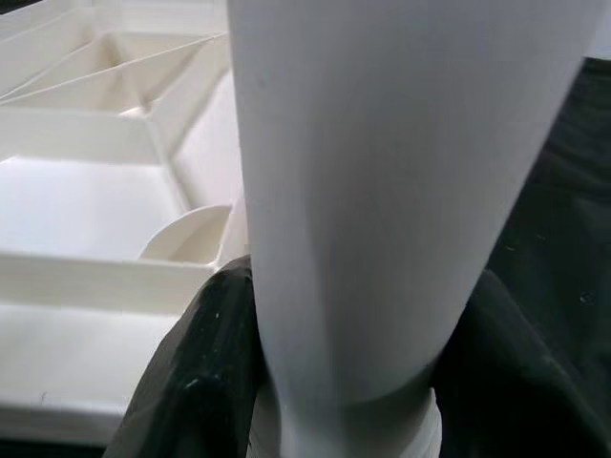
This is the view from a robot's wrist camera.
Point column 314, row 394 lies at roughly 0.063 metres from the camera.
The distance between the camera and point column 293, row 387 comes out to 0.064 metres.
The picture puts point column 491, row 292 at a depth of 0.062 metres.
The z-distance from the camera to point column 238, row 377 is 0.057 metres.
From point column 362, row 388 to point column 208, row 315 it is 0.027 metres.
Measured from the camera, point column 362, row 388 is 0.061 metres away.
